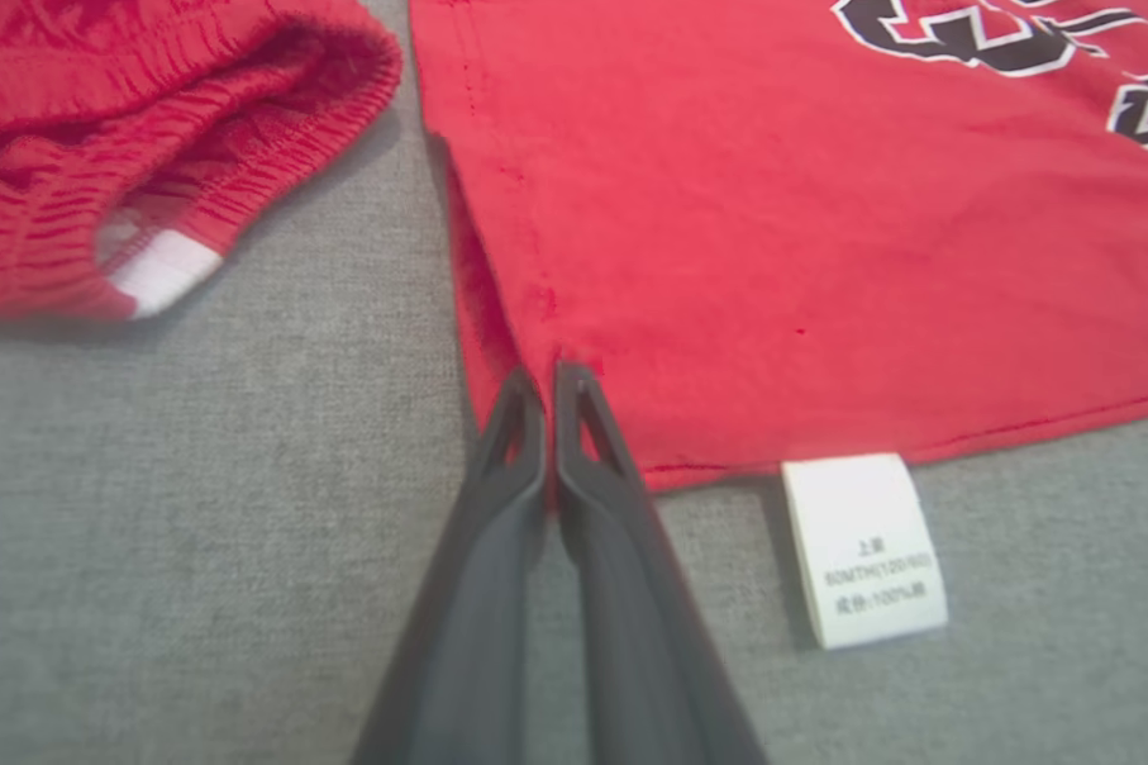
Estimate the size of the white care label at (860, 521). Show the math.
True size ≈ 3.2 cm
Edge pixels: (849, 458), (882, 639)
Apparent size = √((882 − 849)² + (639 − 458)²) = 184 px
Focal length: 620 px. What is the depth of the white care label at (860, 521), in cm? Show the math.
Distance = focal length × true size ÷ apparent size = 620 × 3.2 ÷ 184 = 10.8 cm
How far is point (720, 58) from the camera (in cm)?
18.4
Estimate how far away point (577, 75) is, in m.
0.17
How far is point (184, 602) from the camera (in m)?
0.10
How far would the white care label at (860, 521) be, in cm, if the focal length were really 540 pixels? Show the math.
Distance = focal length × true size ÷ apparent size = 540 × 3.2 ÷ 184 = 9.4 cm
